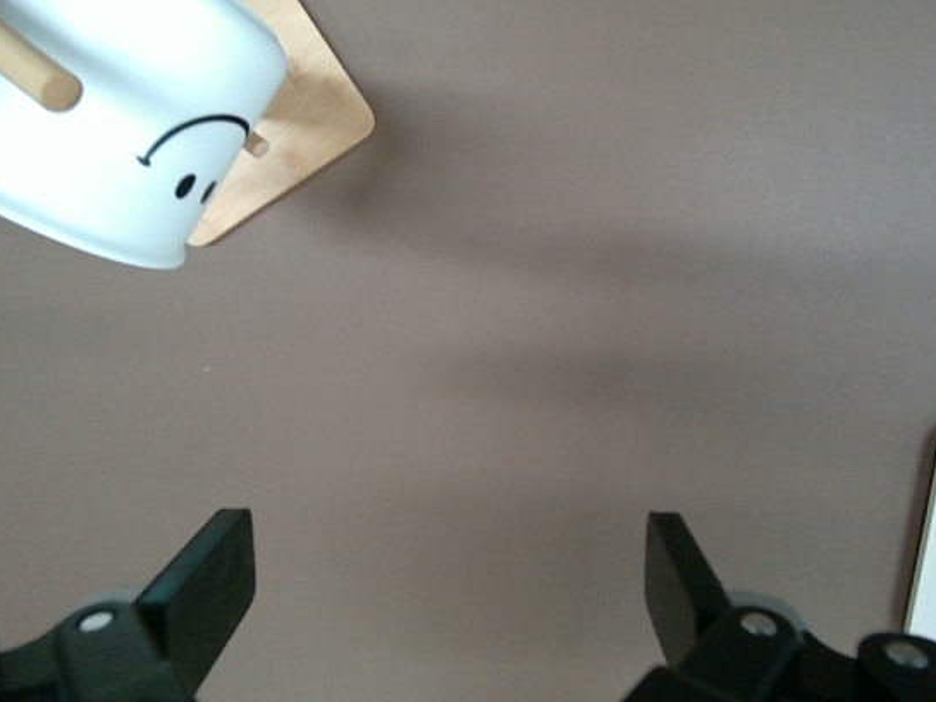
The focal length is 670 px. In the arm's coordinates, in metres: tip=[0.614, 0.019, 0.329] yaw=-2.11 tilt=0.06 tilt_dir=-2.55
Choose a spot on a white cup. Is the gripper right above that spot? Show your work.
White cup: at (114, 176)
Going straight down, the gripper lands at: (452, 329)
Error right in the picture: about -0.097 m
Error up in the picture: about 0.096 m
Picture right, in the arm's axes = (cos(yaw), sin(yaw)) = (cos(-2.11), sin(-2.11)) = (-0.513, -0.858)
Picture up, in the arm's axes = (-sin(yaw), cos(yaw)) = (0.858, -0.513)
Move = error right * picture right + error up * picture up = -0.097 * (-0.513, -0.858) + 0.096 * (0.858, -0.513) = (0.132, 0.034) m
Goal = tip + move = (0.614, 0.019) + (0.132, 0.034) = (0.746, 0.053) m
Length of the move = sqrt(0.132^2 + 0.034^2) = 0.136 m
Lined up (within 0.02 m)? 0.136 >= 0.02, so no
